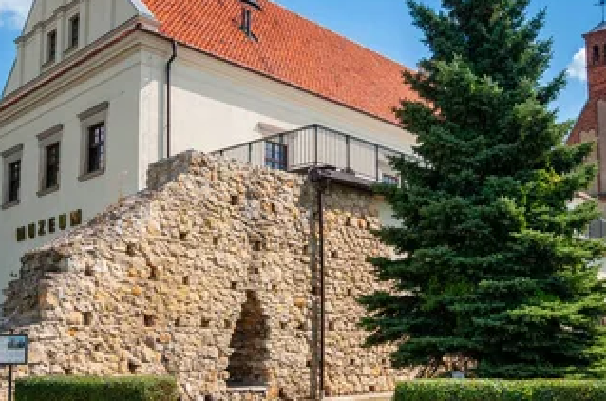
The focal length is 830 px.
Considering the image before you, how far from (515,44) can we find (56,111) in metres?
13.7

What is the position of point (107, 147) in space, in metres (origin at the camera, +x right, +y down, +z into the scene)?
(-4.92, -1.35, 20.86)

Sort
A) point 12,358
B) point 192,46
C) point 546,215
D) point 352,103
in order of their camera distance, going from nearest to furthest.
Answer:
point 12,358 → point 546,215 → point 192,46 → point 352,103

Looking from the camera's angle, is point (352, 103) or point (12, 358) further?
point (352, 103)

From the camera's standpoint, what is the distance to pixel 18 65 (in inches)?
1026

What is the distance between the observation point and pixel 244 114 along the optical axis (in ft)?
72.6

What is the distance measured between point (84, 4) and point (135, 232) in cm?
979

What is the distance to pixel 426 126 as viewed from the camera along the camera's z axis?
50.5 feet

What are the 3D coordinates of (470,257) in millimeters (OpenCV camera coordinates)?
(2839, 958, 14113)

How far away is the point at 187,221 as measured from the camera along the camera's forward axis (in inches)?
634

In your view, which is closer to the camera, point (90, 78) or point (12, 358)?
point (12, 358)

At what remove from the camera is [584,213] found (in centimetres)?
1451

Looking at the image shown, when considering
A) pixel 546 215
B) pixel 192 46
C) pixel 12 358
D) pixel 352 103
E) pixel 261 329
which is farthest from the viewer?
pixel 352 103

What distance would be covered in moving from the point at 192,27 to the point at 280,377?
31.7ft

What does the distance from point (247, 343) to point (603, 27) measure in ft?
114

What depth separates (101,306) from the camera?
573 inches

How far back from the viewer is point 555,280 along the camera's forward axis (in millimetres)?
13797

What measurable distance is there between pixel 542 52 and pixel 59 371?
10201mm

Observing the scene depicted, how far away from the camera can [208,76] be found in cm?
2130

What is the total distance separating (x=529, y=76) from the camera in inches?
596

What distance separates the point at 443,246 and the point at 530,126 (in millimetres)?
2610

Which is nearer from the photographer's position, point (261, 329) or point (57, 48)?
point (261, 329)

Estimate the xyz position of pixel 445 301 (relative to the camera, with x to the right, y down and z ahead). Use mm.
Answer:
(2428, 1703, 14220)
